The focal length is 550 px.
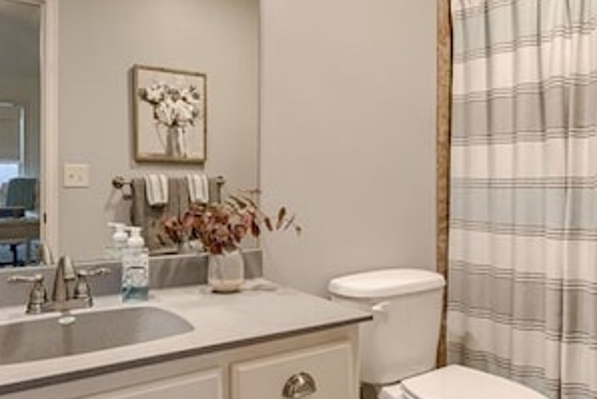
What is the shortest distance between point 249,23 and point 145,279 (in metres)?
0.88

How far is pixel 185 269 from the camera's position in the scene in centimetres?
171

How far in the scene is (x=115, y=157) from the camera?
1627 millimetres

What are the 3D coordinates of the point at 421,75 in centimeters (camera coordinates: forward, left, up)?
(223, -51, 51)

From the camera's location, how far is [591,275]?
1.78 metres

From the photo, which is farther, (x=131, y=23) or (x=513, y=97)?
(x=513, y=97)

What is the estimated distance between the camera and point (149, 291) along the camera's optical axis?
1.58 m

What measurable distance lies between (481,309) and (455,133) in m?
0.72

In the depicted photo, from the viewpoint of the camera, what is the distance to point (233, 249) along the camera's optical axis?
164 centimetres

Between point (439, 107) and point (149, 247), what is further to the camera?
point (439, 107)

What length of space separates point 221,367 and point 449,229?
1.42 m

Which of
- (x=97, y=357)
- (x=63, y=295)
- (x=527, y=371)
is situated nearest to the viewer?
(x=97, y=357)

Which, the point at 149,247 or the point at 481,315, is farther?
the point at 481,315

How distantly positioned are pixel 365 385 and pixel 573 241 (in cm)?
91

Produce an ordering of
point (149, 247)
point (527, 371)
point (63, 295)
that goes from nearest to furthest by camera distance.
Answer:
point (63, 295) → point (149, 247) → point (527, 371)

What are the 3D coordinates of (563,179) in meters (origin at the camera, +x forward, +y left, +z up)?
(1.89, -0.92, 0.07)

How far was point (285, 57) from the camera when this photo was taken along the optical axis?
6.13 ft

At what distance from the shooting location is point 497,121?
2.11 meters

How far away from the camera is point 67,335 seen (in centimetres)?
136

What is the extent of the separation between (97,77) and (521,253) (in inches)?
61.5

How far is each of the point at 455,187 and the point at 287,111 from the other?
838mm

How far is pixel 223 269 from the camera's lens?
1609 millimetres

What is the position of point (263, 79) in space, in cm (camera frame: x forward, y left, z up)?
(182, 11, 40)
